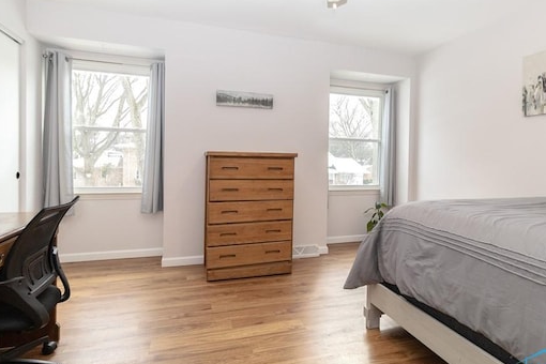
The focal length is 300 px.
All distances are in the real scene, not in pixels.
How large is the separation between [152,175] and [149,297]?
1356mm

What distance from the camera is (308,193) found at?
140 inches

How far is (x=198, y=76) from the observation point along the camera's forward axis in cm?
320

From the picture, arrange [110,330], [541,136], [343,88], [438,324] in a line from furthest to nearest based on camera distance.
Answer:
[343,88] → [541,136] → [110,330] → [438,324]

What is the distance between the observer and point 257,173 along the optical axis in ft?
9.40

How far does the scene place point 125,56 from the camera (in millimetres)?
3383

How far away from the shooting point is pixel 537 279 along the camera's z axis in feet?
3.28

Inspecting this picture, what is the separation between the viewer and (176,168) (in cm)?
322

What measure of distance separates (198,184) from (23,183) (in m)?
1.51

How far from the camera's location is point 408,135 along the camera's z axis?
390 centimetres

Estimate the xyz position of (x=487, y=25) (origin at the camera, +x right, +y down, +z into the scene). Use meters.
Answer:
(2.16, -1.58, 2.84)

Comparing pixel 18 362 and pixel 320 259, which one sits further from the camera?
pixel 320 259

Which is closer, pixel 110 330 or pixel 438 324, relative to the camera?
pixel 438 324

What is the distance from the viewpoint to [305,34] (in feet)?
10.8

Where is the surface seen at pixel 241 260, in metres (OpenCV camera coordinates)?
(-0.28, 0.72, 2.85)

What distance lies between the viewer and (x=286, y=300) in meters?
2.41

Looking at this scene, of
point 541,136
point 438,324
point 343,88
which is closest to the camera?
point 438,324

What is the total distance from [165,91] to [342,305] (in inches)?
102

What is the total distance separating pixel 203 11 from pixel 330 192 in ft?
8.34

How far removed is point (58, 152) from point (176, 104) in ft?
4.10

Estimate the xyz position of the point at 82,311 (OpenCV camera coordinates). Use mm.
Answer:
(-1328, 904, 2284)

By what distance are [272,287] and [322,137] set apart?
1794 mm
